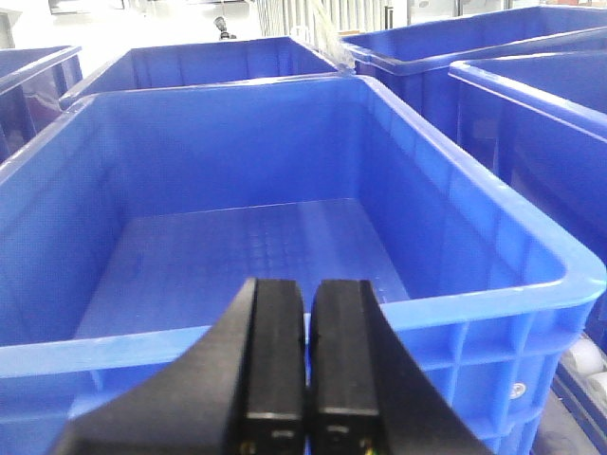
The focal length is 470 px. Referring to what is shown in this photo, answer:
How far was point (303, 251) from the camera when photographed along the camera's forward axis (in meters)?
0.51

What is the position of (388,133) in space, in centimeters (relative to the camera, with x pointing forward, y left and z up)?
(44.6, -9.1, 7.0)

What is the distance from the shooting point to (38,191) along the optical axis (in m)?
0.36

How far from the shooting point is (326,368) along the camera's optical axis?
0.274ft

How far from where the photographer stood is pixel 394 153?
16.96 inches

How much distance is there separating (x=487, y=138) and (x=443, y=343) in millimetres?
395

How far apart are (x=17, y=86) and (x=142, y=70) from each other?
282 millimetres

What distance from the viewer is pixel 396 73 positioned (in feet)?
2.01

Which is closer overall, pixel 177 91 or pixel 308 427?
pixel 308 427

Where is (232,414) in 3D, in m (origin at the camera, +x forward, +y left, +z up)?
(0.067, 0.008, -0.030)

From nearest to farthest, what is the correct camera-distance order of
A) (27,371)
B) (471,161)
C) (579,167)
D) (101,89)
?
(27,371) → (471,161) → (579,167) → (101,89)

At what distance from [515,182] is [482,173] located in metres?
0.23

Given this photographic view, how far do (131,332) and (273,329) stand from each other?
1.143ft

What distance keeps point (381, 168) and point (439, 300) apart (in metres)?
0.30

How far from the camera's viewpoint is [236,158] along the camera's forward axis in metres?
0.57

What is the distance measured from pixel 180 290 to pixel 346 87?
0.29 metres

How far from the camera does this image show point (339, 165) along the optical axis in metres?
0.58

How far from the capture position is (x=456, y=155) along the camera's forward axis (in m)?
0.31

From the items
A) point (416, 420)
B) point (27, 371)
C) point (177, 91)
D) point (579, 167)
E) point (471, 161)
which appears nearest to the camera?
point (416, 420)

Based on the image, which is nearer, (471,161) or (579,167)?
(471,161)

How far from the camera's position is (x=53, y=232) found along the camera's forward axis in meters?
0.39

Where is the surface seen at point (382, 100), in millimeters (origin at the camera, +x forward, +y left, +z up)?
(467, -90, 106)
